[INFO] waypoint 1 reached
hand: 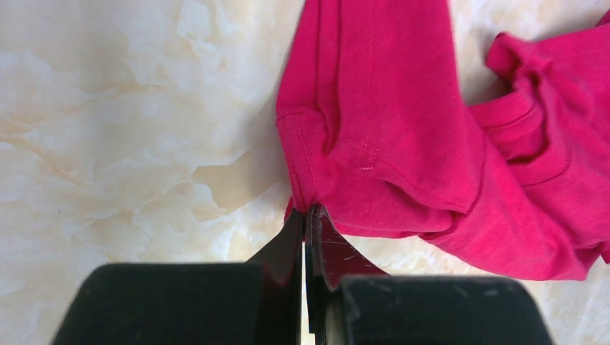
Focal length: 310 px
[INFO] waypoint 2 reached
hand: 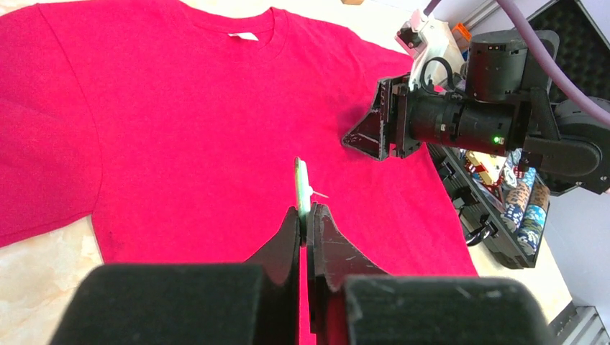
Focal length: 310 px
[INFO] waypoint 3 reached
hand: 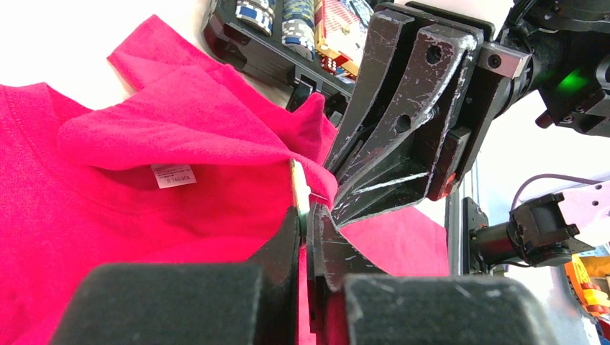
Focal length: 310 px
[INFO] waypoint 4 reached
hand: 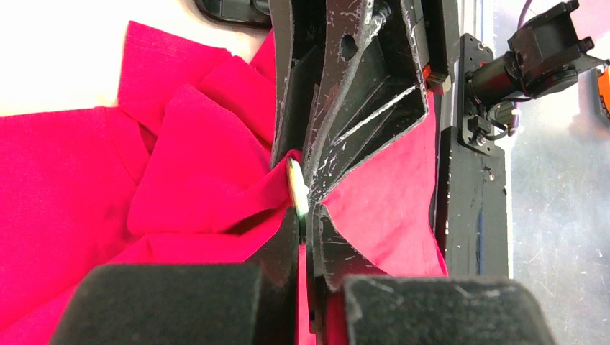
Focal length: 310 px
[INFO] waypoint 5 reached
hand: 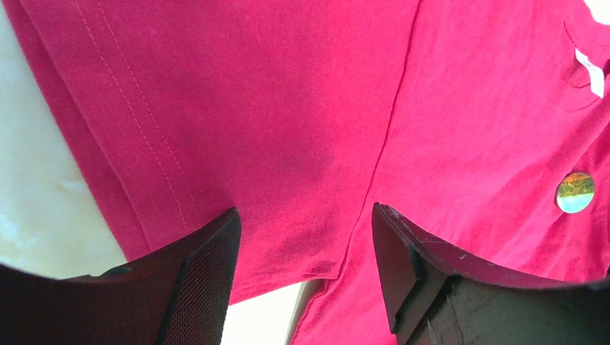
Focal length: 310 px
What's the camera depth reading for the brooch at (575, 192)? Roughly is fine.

12in

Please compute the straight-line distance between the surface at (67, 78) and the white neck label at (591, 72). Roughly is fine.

14in

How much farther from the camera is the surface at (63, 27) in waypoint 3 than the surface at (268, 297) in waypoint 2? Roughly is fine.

8in

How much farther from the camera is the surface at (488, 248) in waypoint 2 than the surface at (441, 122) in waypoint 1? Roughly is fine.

15in

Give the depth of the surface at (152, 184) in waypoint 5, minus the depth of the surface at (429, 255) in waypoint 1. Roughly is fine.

-4in

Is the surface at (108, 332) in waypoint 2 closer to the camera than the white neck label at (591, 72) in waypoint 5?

yes

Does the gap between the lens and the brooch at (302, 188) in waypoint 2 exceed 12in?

no

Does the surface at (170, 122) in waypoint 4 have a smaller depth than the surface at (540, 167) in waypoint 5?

yes

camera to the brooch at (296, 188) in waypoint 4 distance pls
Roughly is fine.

6in

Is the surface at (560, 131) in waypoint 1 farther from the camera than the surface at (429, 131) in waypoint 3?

yes

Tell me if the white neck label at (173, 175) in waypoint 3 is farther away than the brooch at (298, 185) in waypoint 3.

yes

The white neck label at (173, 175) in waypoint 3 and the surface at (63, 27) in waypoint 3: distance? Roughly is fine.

6in

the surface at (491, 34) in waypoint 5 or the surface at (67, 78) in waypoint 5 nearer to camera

the surface at (67, 78) in waypoint 5

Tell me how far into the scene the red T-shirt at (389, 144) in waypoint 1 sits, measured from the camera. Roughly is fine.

6in

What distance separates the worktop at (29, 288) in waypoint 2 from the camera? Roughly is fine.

9in

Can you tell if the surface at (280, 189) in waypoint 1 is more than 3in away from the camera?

yes

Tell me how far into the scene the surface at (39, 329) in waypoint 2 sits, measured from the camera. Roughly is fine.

9in

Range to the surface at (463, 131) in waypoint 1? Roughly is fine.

6in

